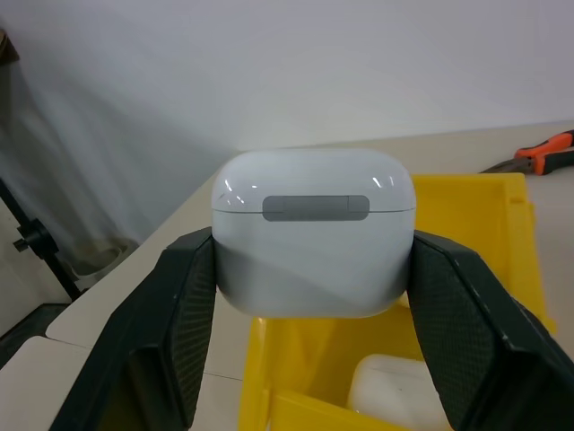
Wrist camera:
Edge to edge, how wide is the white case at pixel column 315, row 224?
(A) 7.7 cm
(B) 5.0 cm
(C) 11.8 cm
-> B
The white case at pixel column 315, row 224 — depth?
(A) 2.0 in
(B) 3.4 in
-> B
